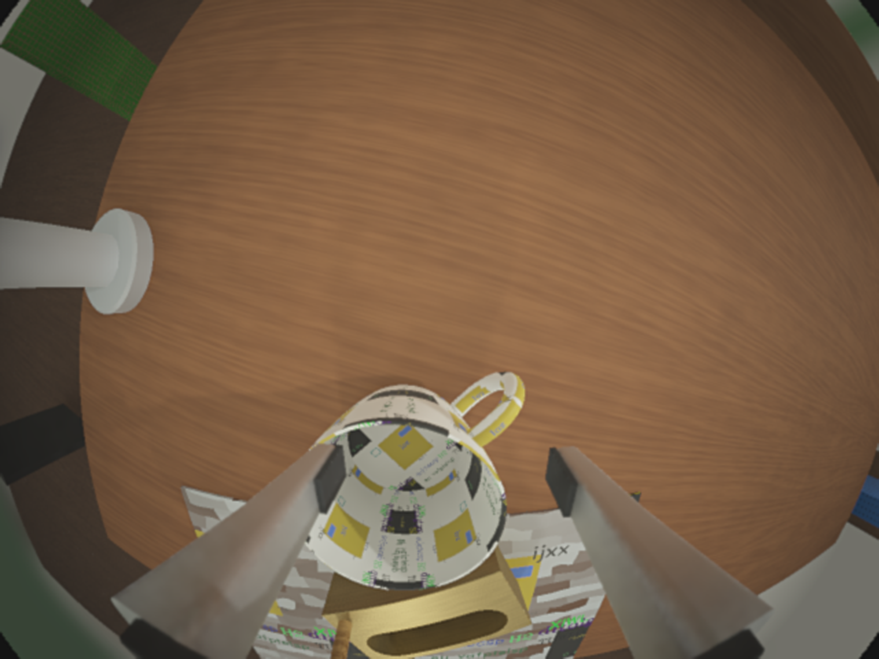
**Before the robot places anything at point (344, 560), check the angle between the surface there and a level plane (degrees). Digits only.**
88

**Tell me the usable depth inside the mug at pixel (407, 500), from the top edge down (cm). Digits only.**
8.8

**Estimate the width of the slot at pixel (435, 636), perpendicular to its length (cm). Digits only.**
4.2

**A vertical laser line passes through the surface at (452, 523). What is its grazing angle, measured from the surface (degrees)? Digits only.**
6

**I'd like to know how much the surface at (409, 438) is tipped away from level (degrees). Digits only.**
0

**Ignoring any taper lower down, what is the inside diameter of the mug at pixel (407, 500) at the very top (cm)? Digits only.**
9.7

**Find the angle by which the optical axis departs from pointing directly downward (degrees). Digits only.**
6

